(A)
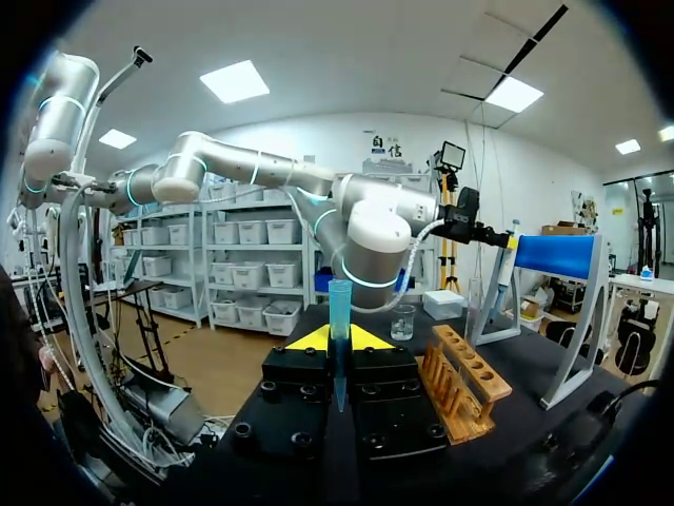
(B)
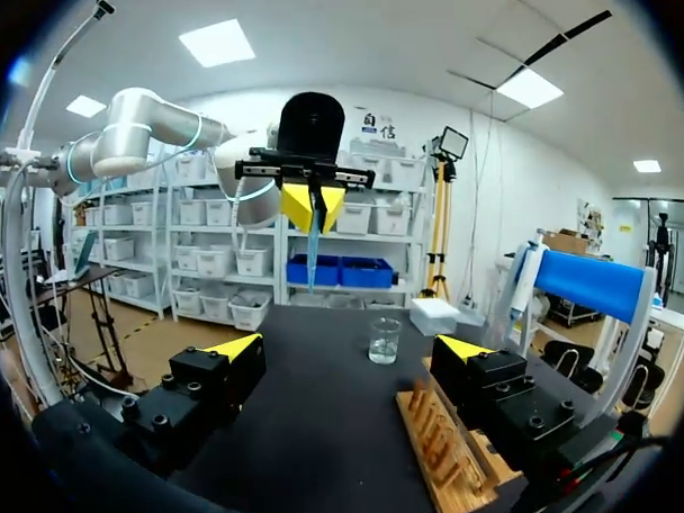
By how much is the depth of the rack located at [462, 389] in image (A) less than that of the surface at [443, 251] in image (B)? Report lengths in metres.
1.8
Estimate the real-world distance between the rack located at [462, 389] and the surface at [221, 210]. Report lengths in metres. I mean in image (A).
2.5
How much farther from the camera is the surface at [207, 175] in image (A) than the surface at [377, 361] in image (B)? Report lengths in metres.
1.7
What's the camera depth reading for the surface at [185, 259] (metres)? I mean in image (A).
2.6
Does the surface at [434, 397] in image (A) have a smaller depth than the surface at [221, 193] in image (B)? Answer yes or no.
Yes
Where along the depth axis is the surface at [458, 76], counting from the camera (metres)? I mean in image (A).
1.5
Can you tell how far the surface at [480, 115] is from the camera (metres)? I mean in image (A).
2.1
